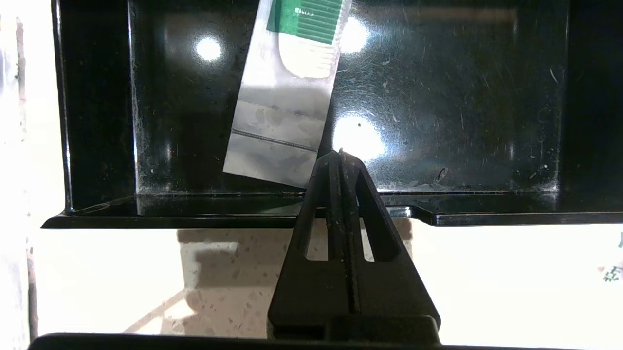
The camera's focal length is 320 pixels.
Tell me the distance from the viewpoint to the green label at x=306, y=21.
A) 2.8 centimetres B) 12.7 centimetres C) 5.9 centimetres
B
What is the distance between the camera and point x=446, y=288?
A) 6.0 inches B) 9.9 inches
A
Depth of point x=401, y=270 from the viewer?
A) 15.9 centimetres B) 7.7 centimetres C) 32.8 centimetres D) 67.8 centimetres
B
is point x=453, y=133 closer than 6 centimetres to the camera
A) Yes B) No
B
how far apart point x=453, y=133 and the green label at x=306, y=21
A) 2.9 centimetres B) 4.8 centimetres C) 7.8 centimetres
C
